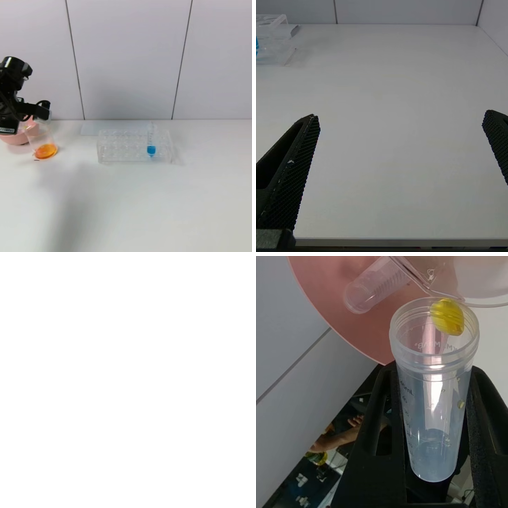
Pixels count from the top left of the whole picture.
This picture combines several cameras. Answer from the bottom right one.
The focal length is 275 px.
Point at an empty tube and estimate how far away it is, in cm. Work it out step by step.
Location: (374, 287)
Edge pixels: (361, 273), (384, 298)
Span in pixels = √((384 − 361)² + (298 − 273)²) = 34 px
True span ≈ 2.9 cm
Depth = focal length × true span / span in pixels = 275 × 2.9 / 34 = 23.5 cm
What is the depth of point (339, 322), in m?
0.27
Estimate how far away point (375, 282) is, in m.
0.24
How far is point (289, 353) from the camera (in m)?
0.38
